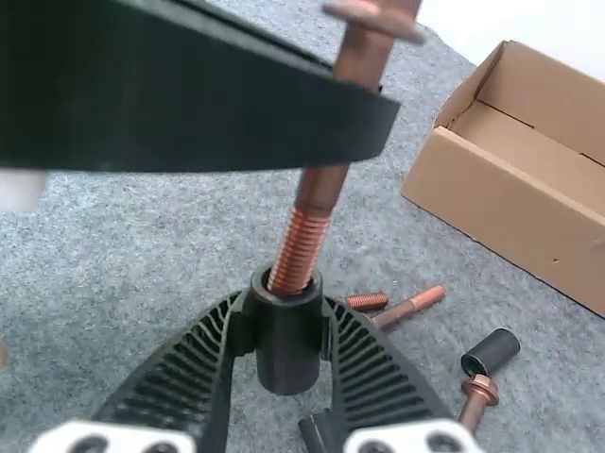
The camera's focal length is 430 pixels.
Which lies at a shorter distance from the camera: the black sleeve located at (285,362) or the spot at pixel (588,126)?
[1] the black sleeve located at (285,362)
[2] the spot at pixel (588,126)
[1] the black sleeve located at (285,362)
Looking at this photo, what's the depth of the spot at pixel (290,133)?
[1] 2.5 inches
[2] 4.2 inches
[1] 2.5 inches
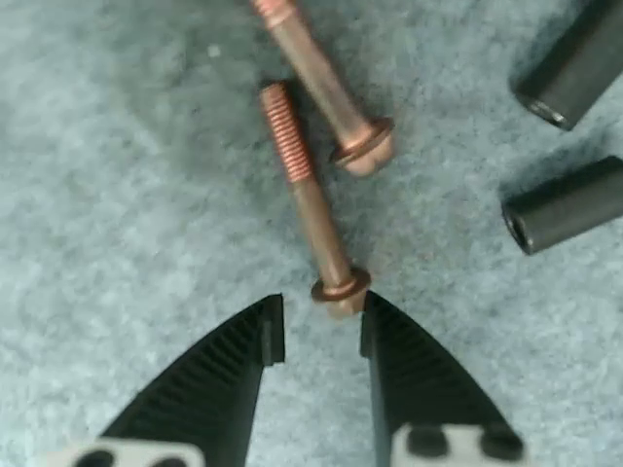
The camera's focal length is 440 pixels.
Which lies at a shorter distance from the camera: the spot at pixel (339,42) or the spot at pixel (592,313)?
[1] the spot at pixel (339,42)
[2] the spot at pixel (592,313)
[1] the spot at pixel (339,42)
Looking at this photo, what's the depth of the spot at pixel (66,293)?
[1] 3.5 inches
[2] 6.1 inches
[2] 6.1 inches
